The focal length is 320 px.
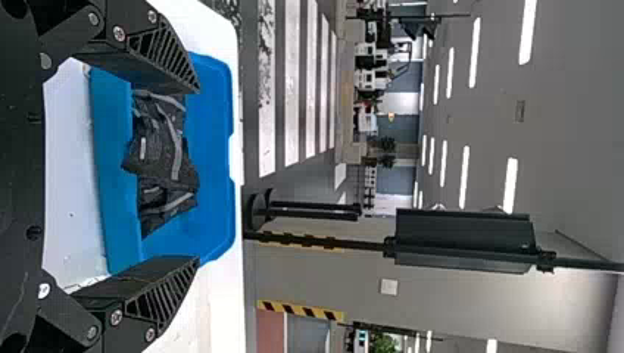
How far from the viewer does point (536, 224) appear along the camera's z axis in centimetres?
335.0

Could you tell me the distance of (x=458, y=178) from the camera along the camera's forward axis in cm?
688.3

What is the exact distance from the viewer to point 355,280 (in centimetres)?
261.4

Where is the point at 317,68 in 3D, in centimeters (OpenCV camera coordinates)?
(7.1, -160.3, 475.8)

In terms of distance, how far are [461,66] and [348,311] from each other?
6428 mm

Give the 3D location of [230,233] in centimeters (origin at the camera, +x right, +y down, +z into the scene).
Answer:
(-14.8, 10.4, 57.5)

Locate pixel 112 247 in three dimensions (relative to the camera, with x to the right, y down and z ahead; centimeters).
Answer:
(-23.8, 8.6, 37.6)

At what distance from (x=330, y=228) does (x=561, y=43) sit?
2877 mm

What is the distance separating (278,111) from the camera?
3246 millimetres

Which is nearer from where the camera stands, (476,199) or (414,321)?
(414,321)

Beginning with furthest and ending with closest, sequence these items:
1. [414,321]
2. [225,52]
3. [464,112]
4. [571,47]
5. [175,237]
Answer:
[464,112], [571,47], [414,321], [225,52], [175,237]

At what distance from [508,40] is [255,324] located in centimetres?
486.1

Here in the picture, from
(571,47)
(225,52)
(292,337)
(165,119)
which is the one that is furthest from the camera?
(292,337)

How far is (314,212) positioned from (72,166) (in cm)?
233.7

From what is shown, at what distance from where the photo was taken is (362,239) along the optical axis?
8.791 ft

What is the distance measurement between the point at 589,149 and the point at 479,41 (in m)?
4.059

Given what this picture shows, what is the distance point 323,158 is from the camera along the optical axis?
18.428ft

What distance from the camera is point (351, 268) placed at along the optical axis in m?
2.610

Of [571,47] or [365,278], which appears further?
[571,47]

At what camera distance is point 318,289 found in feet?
8.852

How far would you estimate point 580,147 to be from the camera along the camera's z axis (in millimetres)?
2680

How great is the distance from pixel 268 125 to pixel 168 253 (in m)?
2.592

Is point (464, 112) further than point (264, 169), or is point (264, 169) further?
point (464, 112)
